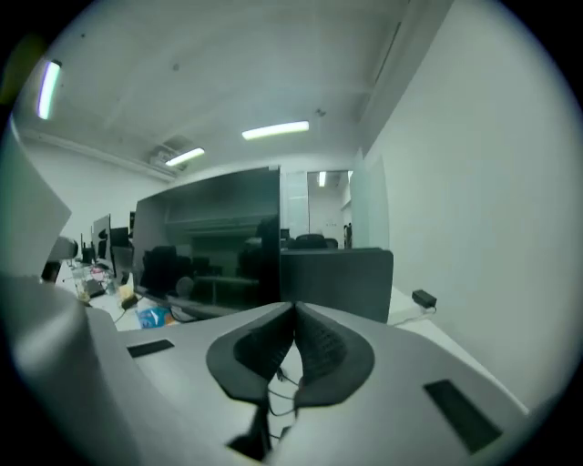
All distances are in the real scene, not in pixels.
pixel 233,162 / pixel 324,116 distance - 2.74 meters
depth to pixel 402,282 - 1.48 meters
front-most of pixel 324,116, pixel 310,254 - Pixel 310,254
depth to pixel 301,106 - 2.57 meters
